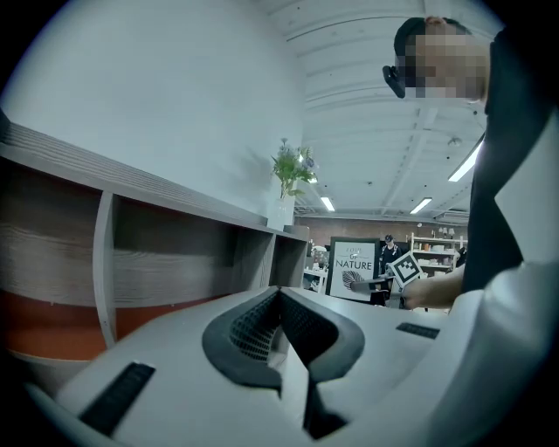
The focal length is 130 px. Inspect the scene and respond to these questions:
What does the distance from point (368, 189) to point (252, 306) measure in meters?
3.700

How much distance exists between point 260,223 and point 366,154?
2.447 m

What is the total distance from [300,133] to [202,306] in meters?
0.970

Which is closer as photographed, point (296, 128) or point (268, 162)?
point (268, 162)

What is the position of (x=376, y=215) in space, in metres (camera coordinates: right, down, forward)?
(3.173, -0.277, 3.716)

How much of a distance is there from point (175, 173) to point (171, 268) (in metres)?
0.202

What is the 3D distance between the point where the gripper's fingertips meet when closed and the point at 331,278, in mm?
342

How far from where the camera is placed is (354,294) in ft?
1.102

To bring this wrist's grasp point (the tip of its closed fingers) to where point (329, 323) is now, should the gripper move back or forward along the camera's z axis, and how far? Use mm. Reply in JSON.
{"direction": "back", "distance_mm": 51}

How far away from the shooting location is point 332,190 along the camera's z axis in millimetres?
3368

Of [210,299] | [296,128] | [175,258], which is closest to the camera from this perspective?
[175,258]

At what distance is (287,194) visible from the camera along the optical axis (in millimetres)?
466

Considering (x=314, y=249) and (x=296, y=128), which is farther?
(x=314, y=249)

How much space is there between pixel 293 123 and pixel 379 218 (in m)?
4.358

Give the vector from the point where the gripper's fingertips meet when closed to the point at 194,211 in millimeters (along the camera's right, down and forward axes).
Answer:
(-121, -69, 48)

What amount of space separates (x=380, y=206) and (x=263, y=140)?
167.83 inches

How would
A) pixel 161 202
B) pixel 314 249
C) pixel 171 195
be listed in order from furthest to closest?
pixel 314 249 > pixel 171 195 > pixel 161 202

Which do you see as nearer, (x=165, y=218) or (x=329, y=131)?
(x=165, y=218)

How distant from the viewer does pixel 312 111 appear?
4.521 feet

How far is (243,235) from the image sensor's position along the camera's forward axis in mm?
373

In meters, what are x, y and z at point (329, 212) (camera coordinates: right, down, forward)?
(1.719, -0.379, 4.311)

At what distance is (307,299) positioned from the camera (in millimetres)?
85

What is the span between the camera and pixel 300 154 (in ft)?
1.311

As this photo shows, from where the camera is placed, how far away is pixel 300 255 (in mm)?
538

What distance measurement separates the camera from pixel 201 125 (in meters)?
0.251

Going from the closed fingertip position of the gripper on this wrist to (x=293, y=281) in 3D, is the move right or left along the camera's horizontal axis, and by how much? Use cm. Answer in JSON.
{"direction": "right", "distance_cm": 5.5}

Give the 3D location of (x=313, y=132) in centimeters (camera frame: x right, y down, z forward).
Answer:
(51.3, -138.5, 172.9)
